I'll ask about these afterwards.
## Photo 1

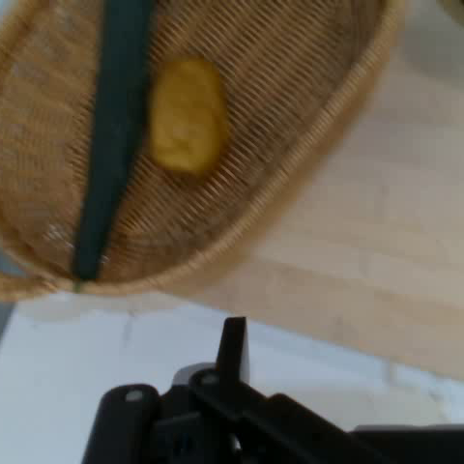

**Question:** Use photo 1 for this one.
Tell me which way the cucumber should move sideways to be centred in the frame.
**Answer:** right

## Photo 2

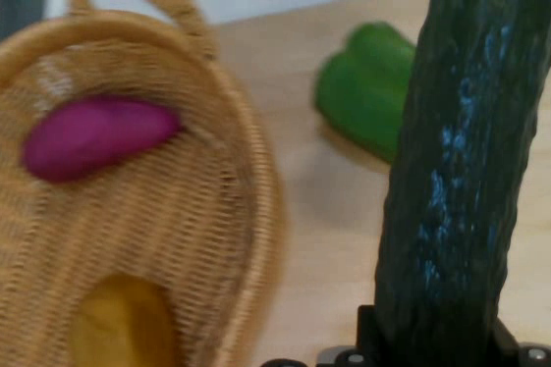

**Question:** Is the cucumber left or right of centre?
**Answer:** right

